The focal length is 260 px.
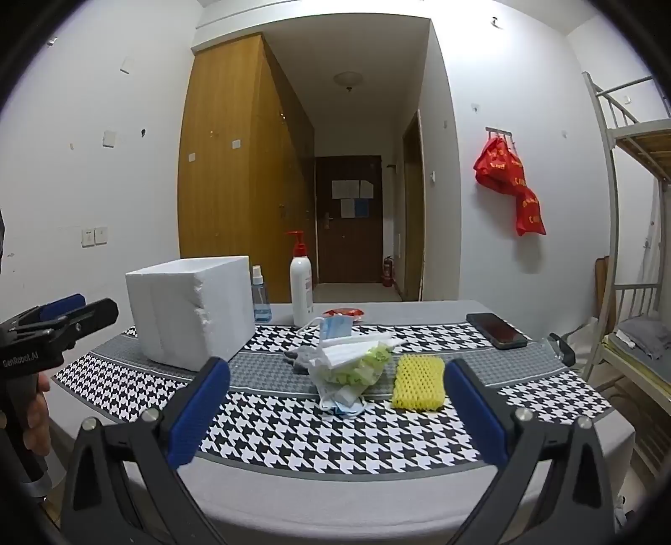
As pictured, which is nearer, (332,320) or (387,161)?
(332,320)

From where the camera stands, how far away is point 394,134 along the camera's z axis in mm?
3223

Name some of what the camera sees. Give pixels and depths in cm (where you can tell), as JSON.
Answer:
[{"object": "red packet", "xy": [344, 312]}, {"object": "white foam box", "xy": [188, 310], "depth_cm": 32.7}, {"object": "white pump bottle", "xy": [300, 289], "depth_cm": 52.4}, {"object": "black phone", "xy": [497, 330], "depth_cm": 44.0}, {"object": "blue spray bottle", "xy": [260, 295], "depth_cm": 57.0}, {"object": "bunk bed", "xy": [612, 209]}]

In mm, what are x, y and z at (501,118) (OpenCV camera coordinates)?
(1056, -1061, 1121)

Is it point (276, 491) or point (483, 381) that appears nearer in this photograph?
point (276, 491)

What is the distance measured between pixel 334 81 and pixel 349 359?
9.737 ft

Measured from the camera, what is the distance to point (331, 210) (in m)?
3.962

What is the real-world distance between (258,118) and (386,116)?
2.486 meters

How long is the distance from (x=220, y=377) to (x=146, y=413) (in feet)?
0.132

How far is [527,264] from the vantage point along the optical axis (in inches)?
52.04

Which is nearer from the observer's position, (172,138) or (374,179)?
(172,138)

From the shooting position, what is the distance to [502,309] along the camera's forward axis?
4.599 feet

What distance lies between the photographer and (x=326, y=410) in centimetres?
26.6

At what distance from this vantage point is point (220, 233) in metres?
1.563

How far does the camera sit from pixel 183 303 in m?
0.325

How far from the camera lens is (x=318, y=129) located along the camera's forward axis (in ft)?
12.004

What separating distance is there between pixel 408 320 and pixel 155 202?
1.640m

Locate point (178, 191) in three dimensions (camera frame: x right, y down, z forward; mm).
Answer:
(-1139, -676, 1516)
